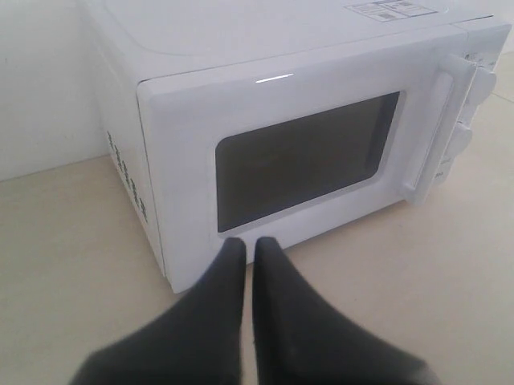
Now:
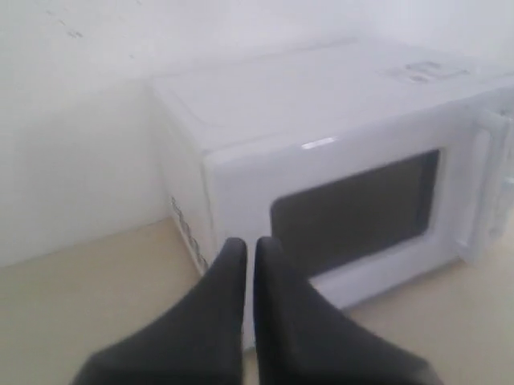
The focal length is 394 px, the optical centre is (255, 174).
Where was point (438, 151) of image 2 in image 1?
[398, 93]
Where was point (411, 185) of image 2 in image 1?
[366, 128]
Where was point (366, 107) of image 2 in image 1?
[327, 39]
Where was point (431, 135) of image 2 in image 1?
[393, 74]
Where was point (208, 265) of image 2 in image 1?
[147, 207]
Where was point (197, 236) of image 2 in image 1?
[134, 175]
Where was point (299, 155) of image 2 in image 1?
[250, 90]
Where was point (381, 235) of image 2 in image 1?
[332, 179]
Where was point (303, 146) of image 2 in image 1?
[255, 81]
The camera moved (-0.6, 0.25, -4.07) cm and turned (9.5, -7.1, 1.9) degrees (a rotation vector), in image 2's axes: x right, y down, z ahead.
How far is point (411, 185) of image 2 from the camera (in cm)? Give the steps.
In image 1: (366, 128)
Lens distortion: small
Without the rotation = (366, 128) rotated by (-9.5, 7.1, -1.9) degrees = (419, 188)
Shift in x = 419 − 411 = 8 px, too small to triangulate
Estimated depth ≈ 46.3 cm
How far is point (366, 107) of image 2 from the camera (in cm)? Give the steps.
In image 1: (327, 39)
Lens distortion: small
Without the rotation = (327, 39) rotated by (-9.5, 7.1, -1.9) degrees = (371, 103)
Shift in x = 371 − 366 = 5 px, too small to triangulate
Estimated depth ≈ 42.8 cm
